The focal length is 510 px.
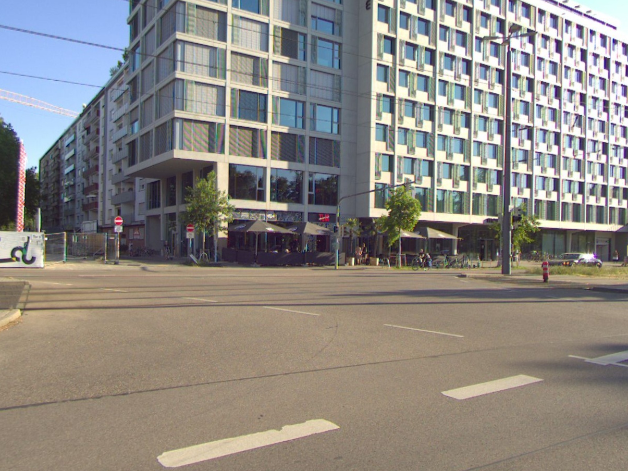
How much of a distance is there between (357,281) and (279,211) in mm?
29781

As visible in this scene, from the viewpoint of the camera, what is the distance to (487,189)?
61.9 m

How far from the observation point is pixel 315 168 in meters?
49.4

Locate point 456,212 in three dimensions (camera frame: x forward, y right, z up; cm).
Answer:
(5841, 1535, 241)

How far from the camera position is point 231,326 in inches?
311

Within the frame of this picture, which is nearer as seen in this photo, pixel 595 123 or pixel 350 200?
pixel 350 200

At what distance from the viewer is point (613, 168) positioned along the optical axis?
256ft

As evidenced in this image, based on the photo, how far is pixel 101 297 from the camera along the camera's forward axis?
36.2 ft

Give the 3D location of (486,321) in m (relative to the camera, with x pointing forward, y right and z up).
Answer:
(9.82, 3.11, -1.51)

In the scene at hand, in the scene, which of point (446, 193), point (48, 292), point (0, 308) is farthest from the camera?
point (446, 193)

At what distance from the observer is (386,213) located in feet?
145

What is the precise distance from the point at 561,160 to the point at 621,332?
68594 millimetres

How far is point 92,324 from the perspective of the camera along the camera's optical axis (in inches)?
298

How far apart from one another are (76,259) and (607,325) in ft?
102

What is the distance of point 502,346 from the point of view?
746cm

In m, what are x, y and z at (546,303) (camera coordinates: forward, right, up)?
(12.97, 5.47, -1.56)

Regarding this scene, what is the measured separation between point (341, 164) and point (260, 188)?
9412mm

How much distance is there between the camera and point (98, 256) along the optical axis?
37091 mm

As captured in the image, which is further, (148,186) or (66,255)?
(148,186)

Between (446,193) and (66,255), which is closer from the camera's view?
(66,255)

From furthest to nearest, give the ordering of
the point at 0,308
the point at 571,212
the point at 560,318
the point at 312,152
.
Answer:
the point at 571,212 → the point at 312,152 → the point at 560,318 → the point at 0,308

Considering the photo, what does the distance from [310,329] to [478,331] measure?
278cm

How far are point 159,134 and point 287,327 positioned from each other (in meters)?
38.9
